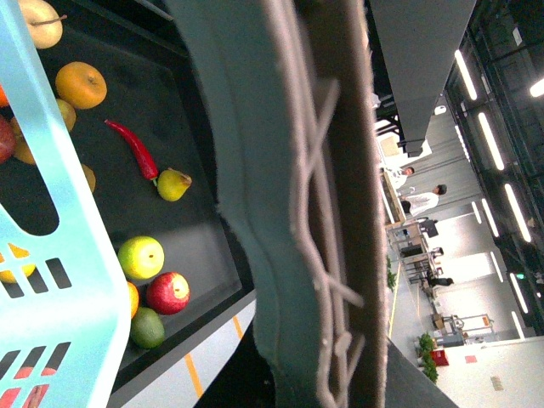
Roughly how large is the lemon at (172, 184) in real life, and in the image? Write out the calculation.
Actual size: about 6.9 cm
Edge pixels: (165, 200), (179, 171)
Size in the image = sqrt((179 - 165)^2 + (200 - 171)^2) = 32 px
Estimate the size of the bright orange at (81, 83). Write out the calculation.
Actual size: about 7.8 cm
Edge pixels: (69, 103), (93, 67)
Size in the image = sqrt((93 - 69)^2 + (103 - 67)^2) = 43 px
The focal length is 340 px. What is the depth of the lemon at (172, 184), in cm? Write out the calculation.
Depth = focal length * actual size / size in the image = 340 * 6.9 / 32 = 73.3 cm
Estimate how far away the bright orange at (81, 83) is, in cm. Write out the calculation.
Depth = focal length * actual size / size in the image = 340 * 7.8 / 43 = 61.7 cm
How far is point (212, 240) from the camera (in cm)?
87.3
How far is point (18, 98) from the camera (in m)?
0.193
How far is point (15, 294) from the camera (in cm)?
24.5
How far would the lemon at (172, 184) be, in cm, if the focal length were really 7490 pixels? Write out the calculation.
Depth = focal length * actual size / size in the image = 7490 * 6.9 / 32 = 1615.0 cm
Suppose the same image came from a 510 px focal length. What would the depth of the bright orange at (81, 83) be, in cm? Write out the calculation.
Depth = focal length * actual size / size in the image = 510 * 7.8 / 43 = 92.5 cm
